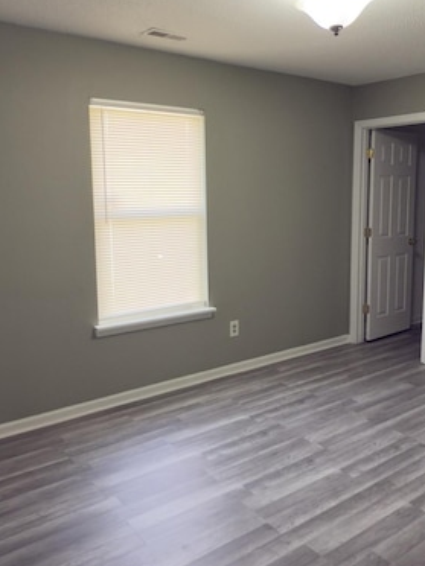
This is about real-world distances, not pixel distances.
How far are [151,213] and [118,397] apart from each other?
130cm

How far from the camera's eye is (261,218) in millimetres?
4227

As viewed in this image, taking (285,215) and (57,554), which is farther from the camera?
(285,215)

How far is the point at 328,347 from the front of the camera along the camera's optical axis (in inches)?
191

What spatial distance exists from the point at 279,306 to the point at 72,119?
7.38 ft

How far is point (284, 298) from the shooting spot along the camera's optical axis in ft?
14.7

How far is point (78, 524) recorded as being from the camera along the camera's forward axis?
2.39 meters

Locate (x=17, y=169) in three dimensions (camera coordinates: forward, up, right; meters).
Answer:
(3.14, 0.68, -1.14)

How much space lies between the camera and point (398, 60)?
370cm

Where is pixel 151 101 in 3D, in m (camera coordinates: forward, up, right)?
(3.56, 1.26, -0.41)

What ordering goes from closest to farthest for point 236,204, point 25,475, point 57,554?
point 57,554 < point 25,475 < point 236,204

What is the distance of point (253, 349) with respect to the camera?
4359 millimetres

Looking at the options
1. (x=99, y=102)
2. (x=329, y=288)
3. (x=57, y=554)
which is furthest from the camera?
(x=329, y=288)

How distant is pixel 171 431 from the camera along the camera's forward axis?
3.26 m

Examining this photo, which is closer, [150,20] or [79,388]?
[150,20]

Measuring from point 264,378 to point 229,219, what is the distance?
4.19ft

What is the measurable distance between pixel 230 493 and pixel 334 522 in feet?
1.69

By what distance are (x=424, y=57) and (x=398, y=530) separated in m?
3.09

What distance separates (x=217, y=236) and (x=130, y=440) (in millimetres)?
1630

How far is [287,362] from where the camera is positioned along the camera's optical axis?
449cm

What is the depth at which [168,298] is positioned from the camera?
3.89m

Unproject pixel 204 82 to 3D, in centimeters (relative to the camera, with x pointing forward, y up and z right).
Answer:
(378, 148, -4)

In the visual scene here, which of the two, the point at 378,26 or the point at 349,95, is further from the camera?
the point at 349,95
